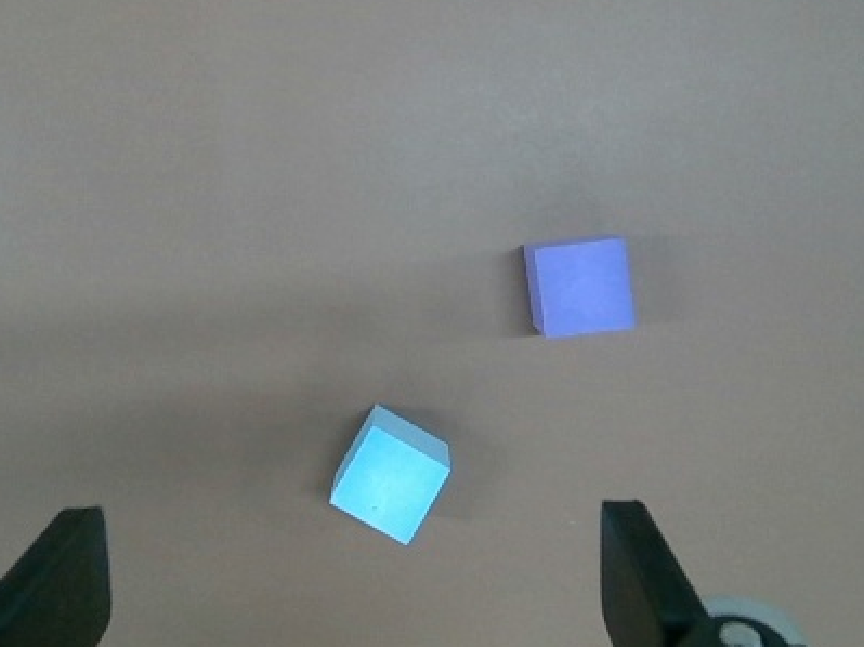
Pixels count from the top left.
Locate the purple cube with one point. If it isn't there, say 'n/a'.
Answer:
column 579, row 286
